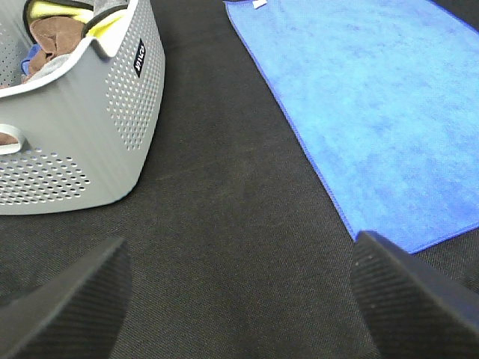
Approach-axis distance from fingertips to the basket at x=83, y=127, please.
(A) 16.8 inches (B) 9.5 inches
(B) 9.5 inches
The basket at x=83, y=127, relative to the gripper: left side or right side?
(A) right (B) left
(B) left
